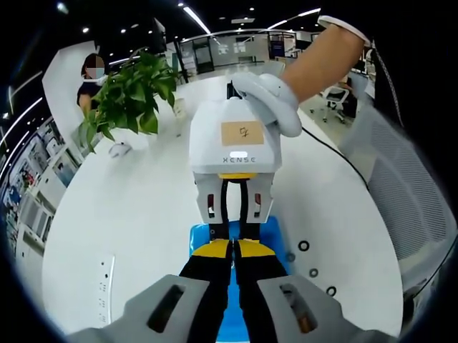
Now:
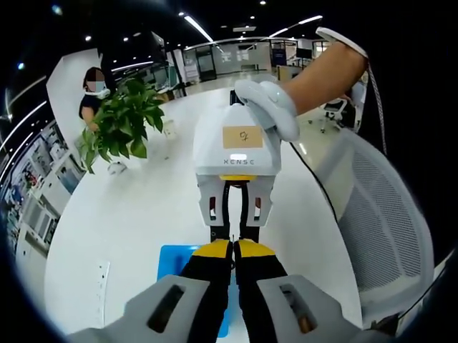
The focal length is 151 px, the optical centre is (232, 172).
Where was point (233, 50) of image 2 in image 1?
[230, 42]
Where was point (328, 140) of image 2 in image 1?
[330, 129]
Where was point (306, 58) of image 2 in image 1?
[305, 49]
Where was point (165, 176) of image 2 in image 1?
[179, 153]
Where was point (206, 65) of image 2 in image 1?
[203, 57]
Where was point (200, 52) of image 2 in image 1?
[197, 44]
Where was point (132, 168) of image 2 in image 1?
[138, 148]
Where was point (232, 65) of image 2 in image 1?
[229, 57]
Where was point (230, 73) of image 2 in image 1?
[227, 65]
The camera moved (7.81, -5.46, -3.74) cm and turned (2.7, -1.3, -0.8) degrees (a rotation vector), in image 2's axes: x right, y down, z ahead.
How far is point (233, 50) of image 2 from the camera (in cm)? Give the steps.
Match in image 1: (230, 42)
Lens distortion: too large to triangulate
Estimated depth: about 445.3 cm
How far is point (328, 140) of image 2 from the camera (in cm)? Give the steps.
Match in image 1: (330, 129)
Lens distortion: too large to triangulate
Estimated depth: about 168.7 cm
